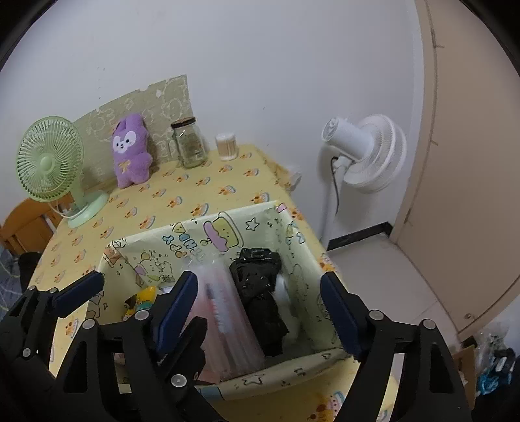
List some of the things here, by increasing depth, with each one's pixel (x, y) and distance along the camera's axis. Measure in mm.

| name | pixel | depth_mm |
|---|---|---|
| purple plush toy | [132, 162] | 473 |
| glass jar | [188, 138] | 479 |
| white standing fan | [371, 152] | 519 |

